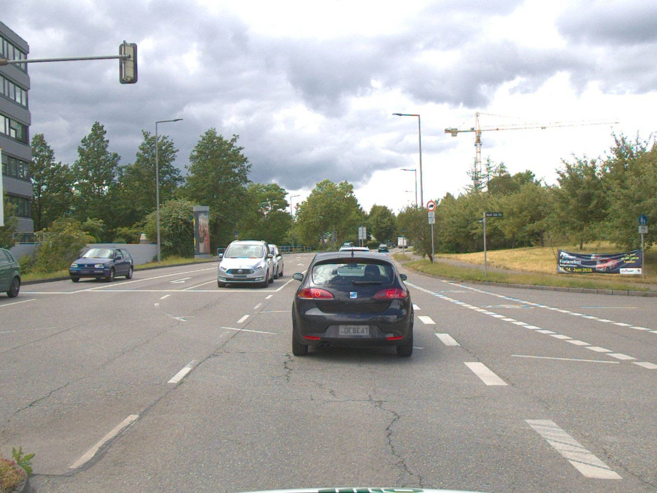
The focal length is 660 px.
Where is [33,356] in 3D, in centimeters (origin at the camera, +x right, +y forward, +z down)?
(-432, 976, 153)

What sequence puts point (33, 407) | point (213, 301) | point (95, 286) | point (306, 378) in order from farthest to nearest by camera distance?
point (95, 286) → point (213, 301) → point (306, 378) → point (33, 407)

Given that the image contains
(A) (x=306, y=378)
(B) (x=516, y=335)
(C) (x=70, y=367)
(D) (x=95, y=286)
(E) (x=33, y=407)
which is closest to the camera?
(E) (x=33, y=407)

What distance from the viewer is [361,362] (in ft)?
29.4

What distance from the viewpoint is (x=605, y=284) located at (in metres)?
24.4

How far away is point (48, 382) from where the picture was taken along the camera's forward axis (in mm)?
7776

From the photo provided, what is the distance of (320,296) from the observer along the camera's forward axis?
8.66 m

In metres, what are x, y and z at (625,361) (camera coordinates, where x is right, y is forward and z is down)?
(4.09, 9.10, 1.51)

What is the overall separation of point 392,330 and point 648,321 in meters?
8.10

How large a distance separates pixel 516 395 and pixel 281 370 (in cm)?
297

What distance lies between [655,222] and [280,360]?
24.0 metres

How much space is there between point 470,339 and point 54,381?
22.0 ft

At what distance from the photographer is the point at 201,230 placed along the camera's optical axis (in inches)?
2414

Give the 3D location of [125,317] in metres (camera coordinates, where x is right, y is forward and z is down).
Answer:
(-4.58, 14.98, 1.53)

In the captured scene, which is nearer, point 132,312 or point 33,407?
point 33,407

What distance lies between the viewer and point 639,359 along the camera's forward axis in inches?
361

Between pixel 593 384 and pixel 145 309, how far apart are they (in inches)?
468

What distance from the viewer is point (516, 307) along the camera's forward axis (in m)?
17.3

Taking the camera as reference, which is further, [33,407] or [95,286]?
[95,286]

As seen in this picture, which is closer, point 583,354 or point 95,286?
point 583,354

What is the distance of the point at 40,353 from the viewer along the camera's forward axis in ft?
32.5

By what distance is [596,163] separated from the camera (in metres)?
35.0

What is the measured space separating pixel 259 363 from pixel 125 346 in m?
3.07
